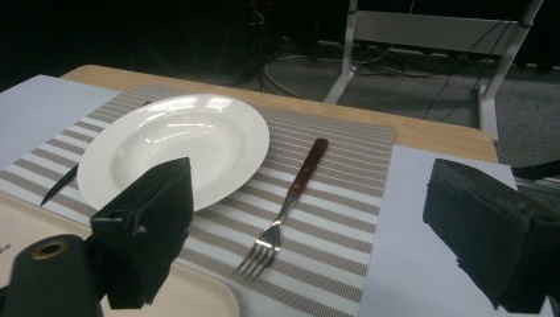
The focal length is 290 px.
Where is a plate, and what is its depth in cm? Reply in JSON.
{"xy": [206, 128], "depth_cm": 38.5}
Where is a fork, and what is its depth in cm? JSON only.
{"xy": [262, 255], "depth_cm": 26.2}
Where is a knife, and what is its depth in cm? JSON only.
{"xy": [69, 177], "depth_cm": 34.6}
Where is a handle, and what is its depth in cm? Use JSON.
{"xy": [321, 143], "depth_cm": 36.0}
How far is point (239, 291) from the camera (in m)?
0.240
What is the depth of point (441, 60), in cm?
187.4
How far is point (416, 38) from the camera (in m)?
1.437
